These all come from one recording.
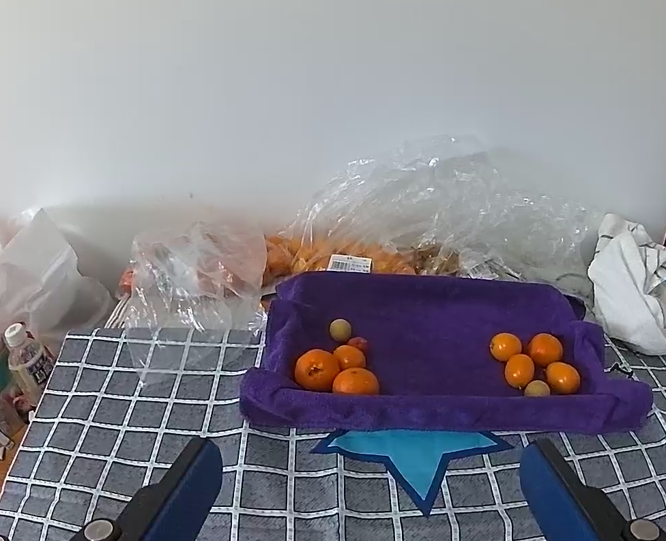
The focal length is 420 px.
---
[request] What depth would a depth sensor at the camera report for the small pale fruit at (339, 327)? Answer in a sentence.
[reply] From the lens, the small pale fruit at (339, 327) is about 448 millimeters away.
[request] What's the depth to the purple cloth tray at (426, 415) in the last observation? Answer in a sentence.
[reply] The camera's distance to the purple cloth tray at (426, 415) in the last observation comes out to 340 millimeters.
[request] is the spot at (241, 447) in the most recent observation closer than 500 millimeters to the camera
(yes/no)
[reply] yes
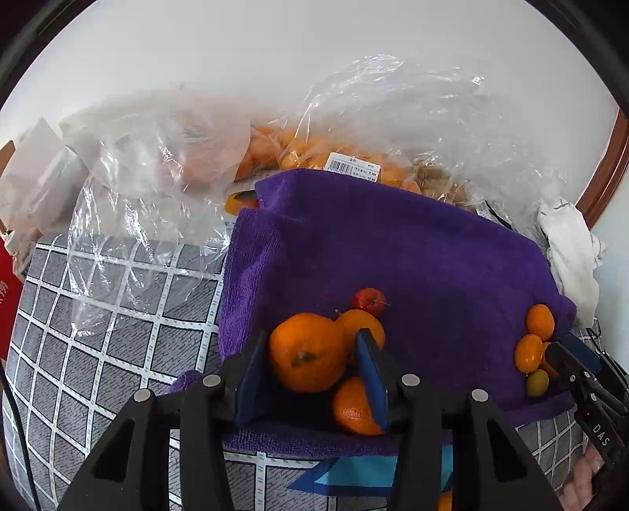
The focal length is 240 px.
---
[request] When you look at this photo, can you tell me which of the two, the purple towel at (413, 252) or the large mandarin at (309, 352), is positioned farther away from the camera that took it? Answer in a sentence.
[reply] Of the purple towel at (413, 252) and the large mandarin at (309, 352), the one sitting further away is the purple towel.
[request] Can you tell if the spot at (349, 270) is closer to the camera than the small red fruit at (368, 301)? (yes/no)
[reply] no
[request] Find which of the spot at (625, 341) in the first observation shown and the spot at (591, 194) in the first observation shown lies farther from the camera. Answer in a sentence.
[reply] Looking at the spot at (625, 341) in the first observation shown and the spot at (591, 194) in the first observation shown, the one further back is the spot at (591, 194) in the first observation shown.
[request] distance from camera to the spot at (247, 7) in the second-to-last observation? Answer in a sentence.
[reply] From the look of it, the spot at (247, 7) in the second-to-last observation is 492 millimeters from the camera.
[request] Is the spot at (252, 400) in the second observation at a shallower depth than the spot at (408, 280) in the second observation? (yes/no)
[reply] yes
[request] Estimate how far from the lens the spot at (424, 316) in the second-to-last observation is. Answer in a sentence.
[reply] The spot at (424, 316) in the second-to-last observation appears at a camera distance of 495 millimeters.
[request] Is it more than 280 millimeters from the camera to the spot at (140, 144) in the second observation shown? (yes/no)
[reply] no
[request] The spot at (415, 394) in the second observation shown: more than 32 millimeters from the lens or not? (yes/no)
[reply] yes
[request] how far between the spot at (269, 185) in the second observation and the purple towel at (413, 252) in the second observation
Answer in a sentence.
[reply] The Euclidean distance from the spot at (269, 185) in the second observation to the purple towel at (413, 252) in the second observation measures 143 millimeters.
